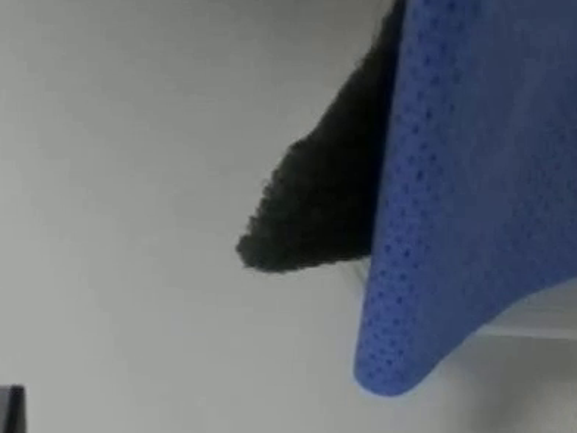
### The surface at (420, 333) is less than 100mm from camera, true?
No

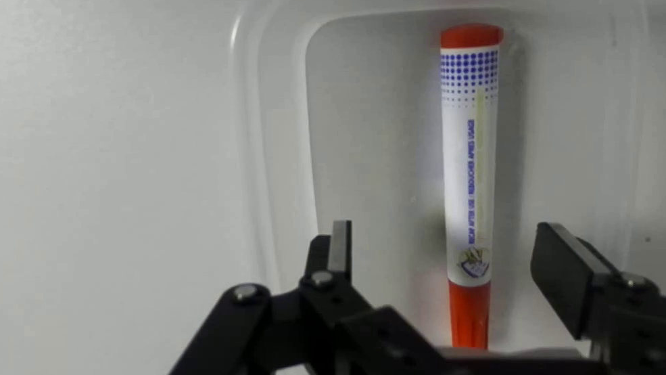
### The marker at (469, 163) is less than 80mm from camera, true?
No

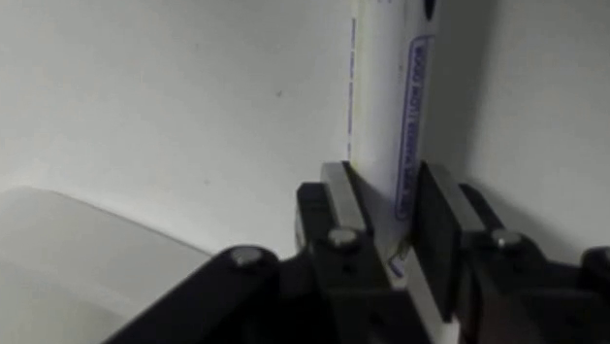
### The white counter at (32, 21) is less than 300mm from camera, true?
Yes

